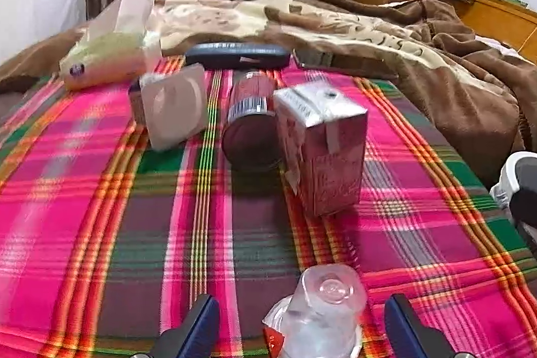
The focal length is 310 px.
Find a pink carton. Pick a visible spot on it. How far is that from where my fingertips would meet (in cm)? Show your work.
Where the fingertips would meet: pixel (304, 299), depth ≈ 13.1 cm
Pink carton: pixel (323, 148), depth ≈ 15.9 cm
Ahead = object depth - fingertip depth = 15.9 - 13.1 = 2.8 cm
Right of the fingertips ≈ 1.0 cm
Down from the fingertips ≈ -7.1 cm
Straight-line distance = √(ahead² + right² + down²) = √(2.8² + 1.0² + (-7.1)²) = 7.7 cm
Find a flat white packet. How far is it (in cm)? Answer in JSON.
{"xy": [171, 105], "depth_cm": 22.3}
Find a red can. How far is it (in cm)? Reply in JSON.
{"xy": [250, 128], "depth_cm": 20.3}
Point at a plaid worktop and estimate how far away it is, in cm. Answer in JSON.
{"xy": [54, 227], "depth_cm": 16.3}
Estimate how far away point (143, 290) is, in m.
0.147
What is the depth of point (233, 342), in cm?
13.5
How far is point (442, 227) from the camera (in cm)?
21.0
